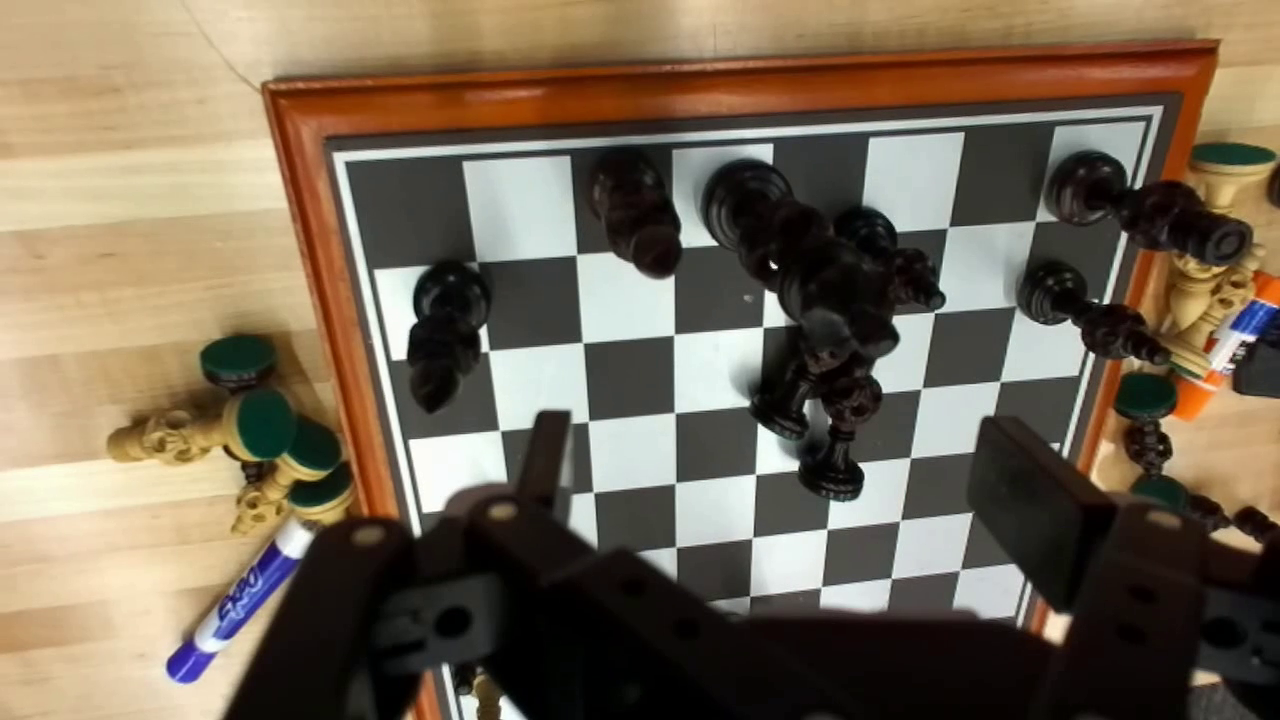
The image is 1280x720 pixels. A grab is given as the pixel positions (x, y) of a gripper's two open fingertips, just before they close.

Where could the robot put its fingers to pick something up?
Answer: [[731, 296], [930, 259]]

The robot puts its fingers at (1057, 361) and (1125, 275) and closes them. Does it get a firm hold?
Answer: Yes

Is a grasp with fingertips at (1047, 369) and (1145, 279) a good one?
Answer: Yes

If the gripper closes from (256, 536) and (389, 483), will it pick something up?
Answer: No

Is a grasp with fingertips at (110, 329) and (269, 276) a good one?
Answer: No

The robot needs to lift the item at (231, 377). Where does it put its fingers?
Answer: [[219, 439], [307, 407]]

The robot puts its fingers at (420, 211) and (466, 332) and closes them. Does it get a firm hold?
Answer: No

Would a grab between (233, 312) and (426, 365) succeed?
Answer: No

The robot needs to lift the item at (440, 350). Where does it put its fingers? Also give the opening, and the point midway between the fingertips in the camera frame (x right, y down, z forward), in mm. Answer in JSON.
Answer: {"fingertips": [[388, 339], [497, 360]], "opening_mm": 36, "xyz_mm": [-66, -4, 246]}

